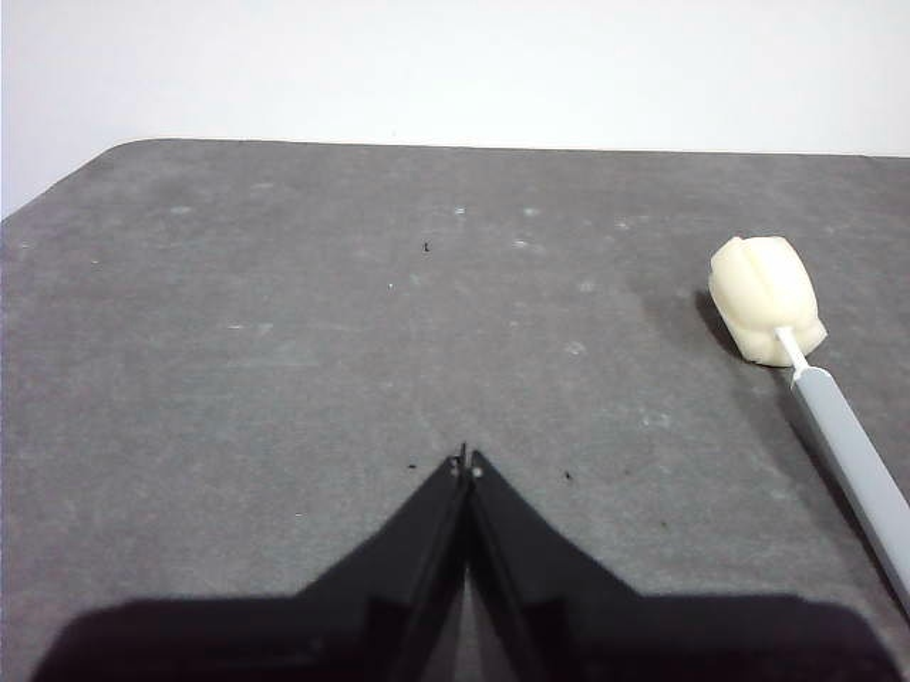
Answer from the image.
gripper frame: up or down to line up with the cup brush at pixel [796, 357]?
Down.
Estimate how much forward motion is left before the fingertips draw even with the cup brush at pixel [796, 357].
0.208 meters.
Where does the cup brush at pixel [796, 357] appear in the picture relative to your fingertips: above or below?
Above.
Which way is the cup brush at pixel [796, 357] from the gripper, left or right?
Right.
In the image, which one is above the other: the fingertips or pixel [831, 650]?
The fingertips.
